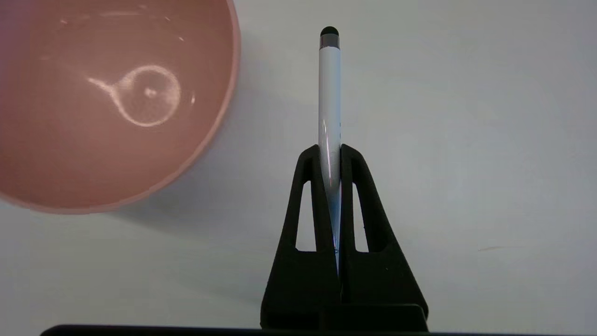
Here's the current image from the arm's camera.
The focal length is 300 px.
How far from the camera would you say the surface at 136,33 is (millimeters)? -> 207 millimeters
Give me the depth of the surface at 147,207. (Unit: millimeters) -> 221 millimeters
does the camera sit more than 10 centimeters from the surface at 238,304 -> yes
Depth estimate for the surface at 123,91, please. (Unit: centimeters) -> 20.6 centimeters
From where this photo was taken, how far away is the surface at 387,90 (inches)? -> 9.2 inches
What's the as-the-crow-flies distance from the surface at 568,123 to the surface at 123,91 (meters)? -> 0.335 meters
